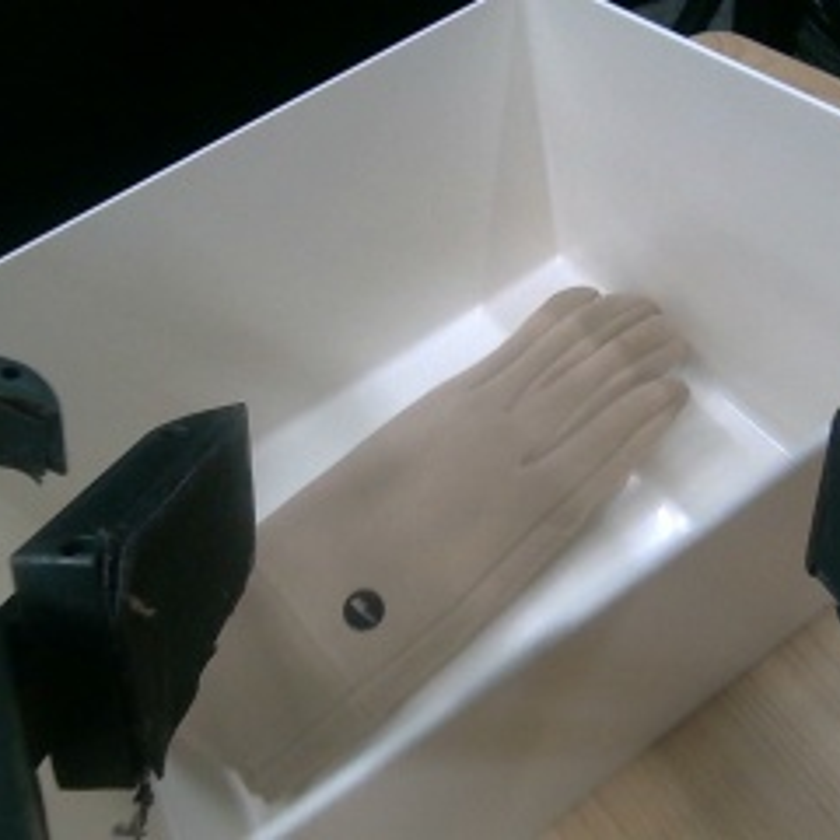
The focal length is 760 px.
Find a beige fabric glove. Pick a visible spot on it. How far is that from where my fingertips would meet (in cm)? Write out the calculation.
Where the fingertips would meet: at (517, 463), depth ≈ 11.2 cm
Beige fabric glove: at (404, 547), depth ≈ 28.3 cm
Ahead = object depth − fingertip depth = 28.3 − 11.2 = 17.1 cm
Right of the fingertips ≈ -2.8 cm
Down from the fingertips ≈ 4.1 cm
Straight-line distance = √(ahead² + right² + down²) = √(17.1² + (-2.8)² + 4.1²) = 17.8 cm
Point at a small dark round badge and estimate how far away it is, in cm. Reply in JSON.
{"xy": [362, 603], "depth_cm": 27.8}
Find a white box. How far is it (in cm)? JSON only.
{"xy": [547, 152], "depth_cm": 34.1}
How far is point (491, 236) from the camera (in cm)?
36.2
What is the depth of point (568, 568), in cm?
29.2
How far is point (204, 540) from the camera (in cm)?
8.1
